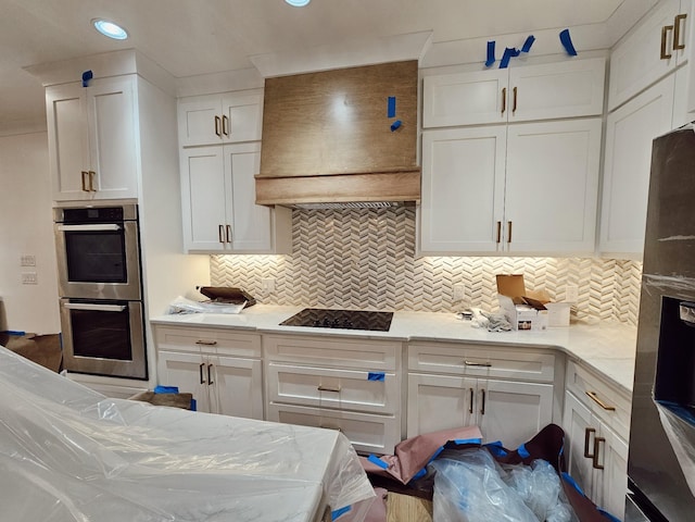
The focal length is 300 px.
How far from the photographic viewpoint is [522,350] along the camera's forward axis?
64.7 inches

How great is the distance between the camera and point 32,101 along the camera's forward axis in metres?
2.55

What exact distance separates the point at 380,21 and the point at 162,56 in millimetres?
1403

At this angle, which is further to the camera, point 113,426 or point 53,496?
point 113,426

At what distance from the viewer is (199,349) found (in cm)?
207

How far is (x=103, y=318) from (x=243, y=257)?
1.03 m

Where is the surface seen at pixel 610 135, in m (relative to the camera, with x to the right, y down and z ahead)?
(1.46, -0.70, 1.67)

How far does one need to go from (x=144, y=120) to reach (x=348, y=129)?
136 centimetres

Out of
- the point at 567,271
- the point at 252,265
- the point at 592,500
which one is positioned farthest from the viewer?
the point at 252,265

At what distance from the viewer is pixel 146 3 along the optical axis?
4.93 ft

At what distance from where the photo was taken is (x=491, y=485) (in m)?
1.43

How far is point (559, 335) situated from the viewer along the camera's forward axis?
1739mm

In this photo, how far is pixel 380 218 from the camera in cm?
230

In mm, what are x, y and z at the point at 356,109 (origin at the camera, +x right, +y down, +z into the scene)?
(57, -943, 1875)

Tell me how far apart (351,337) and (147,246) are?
1.49 meters

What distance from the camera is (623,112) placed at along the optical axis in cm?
158

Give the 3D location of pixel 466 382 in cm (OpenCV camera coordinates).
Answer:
(68, 70, 173)

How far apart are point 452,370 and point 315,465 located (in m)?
1.22

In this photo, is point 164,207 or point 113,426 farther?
point 164,207

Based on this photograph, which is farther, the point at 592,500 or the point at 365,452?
the point at 365,452

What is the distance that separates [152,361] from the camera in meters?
2.10

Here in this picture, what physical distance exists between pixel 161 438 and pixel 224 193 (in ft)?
5.89

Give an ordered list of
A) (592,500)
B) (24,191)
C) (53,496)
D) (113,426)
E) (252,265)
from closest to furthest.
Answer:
(53,496) → (113,426) → (592,500) → (252,265) → (24,191)
